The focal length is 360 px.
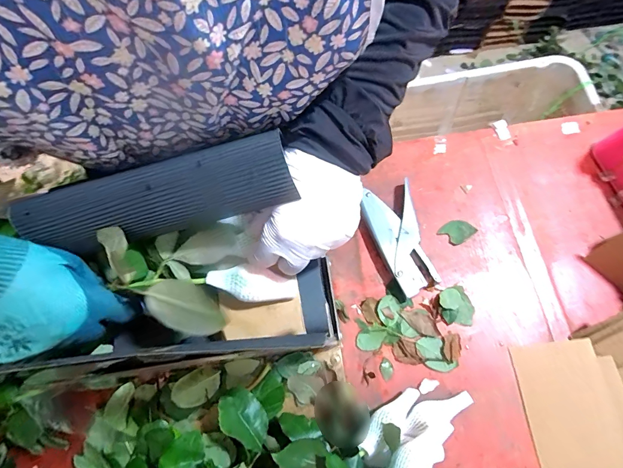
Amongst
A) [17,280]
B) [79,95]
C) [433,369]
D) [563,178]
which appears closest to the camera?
[79,95]

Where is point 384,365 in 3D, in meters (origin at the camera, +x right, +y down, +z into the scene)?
(0.086, 0.151, 0.414)

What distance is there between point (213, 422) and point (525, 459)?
33.1 cm

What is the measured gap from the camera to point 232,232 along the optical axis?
349mm

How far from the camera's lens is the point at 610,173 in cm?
44.8

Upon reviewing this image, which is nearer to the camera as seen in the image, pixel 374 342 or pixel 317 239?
pixel 317 239

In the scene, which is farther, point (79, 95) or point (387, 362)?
point (387, 362)

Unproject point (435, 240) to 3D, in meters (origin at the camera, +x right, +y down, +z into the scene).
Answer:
(0.160, 0.008, 0.455)

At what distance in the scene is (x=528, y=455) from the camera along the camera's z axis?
36.6 cm

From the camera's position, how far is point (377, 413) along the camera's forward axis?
1.171ft

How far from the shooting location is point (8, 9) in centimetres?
17.4

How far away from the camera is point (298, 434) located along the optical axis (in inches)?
13.15

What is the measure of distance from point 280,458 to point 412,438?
0.139 meters

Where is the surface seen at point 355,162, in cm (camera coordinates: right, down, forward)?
(3.5, -5.6, 28.3)

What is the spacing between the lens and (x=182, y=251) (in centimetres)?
33.3

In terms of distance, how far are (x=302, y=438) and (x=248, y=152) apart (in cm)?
25.6

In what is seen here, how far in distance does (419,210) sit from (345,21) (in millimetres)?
305

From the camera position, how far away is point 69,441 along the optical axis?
41.8 cm

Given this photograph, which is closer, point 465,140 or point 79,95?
point 79,95

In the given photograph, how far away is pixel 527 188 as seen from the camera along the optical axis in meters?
0.468

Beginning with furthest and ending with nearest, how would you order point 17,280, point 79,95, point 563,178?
point 563,178, point 17,280, point 79,95

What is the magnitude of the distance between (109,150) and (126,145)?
18 mm

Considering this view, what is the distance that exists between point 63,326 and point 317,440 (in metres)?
0.230
